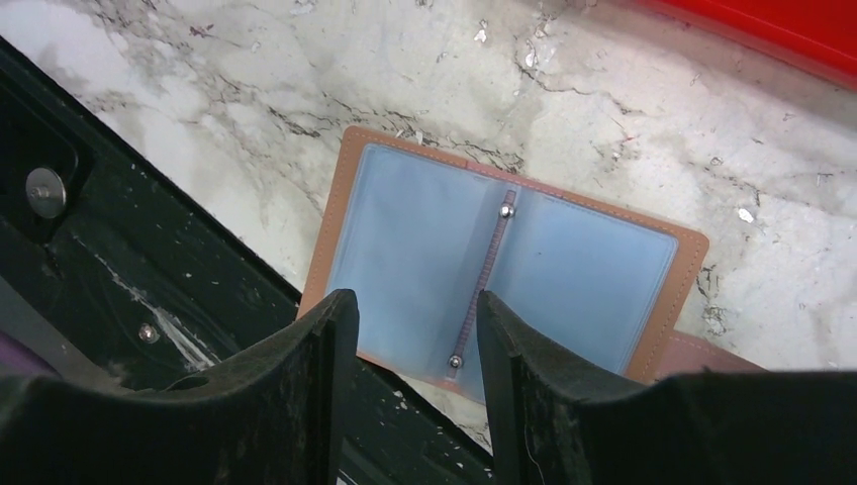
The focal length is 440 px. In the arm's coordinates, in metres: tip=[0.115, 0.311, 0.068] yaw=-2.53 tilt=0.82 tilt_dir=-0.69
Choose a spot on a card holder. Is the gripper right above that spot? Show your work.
Card holder: pixel (445, 227)
Going straight down, the gripper lands at: (452, 276)
Error right in the picture ≈ -0.002 m
Error up in the picture ≈ 0.022 m
Picture right, in the arm's axes = (cos(yaw), sin(yaw)) = (cos(-2.53), sin(-2.53)) = (-0.819, -0.574)
Picture up, in the arm's axes = (-sin(yaw), cos(yaw)) = (0.574, -0.819)
Move = error right × picture right + error up × picture up = -0.002 × (-0.819, -0.574) + 0.022 × (0.574, -0.819) = (0.014, -0.017) m
Target = tip + move = (0.115, 0.311) + (0.014, -0.017) = (0.129, 0.294) m
Distance to move = √(0.014² + (-0.017)²) = 0.022 m
Lined up (within 0.02 m)? 0.022 ≥ 0.02, so no
